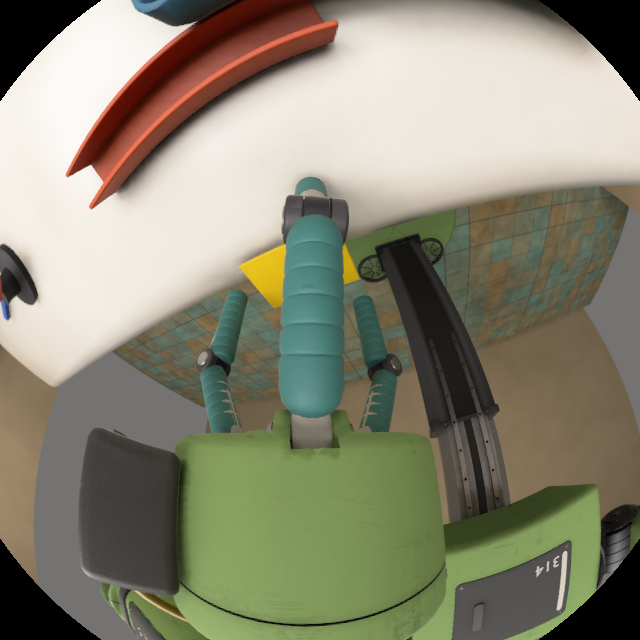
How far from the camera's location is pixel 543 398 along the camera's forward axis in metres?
1.24

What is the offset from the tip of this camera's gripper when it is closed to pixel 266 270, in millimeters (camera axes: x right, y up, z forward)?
(-21, 4, 1)

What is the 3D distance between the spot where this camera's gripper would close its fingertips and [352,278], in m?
0.03

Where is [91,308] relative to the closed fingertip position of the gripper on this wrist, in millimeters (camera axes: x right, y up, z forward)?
(-209, -14, 18)

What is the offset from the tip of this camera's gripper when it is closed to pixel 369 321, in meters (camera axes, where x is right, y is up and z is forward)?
(0.039, -0.026, 0.007)

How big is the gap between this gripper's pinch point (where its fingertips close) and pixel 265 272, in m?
0.02

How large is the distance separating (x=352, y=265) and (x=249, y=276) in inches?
2.37

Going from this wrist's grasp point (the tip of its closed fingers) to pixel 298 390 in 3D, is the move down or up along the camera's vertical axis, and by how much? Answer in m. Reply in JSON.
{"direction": "down", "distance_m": 0.038}

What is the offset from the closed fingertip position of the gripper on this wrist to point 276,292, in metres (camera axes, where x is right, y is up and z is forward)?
(-0.018, -0.008, 0.014)

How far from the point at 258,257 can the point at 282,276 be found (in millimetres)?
18

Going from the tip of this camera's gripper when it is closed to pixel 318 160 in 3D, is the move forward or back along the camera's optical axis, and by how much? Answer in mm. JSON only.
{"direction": "back", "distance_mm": 43}

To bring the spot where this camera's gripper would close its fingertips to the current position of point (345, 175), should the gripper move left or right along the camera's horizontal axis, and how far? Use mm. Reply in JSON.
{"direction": "right", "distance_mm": 21}

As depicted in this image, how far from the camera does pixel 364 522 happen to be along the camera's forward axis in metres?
0.03

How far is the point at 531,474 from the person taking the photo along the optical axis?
37.75 inches

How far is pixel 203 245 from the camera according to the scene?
0.378 ft

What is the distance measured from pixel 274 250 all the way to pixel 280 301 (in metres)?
0.04

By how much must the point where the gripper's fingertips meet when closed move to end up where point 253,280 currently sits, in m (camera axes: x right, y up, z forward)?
(-0.030, -0.001, 0.006)

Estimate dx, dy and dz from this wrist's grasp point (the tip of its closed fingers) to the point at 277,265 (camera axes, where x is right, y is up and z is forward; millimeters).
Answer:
(-14, 6, -2)

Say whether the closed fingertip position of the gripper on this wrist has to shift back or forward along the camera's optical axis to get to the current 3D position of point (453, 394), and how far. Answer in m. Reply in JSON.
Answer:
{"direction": "forward", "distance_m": 0.287}

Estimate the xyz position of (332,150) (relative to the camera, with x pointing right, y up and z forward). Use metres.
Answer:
(0.005, 0.073, 0.082)
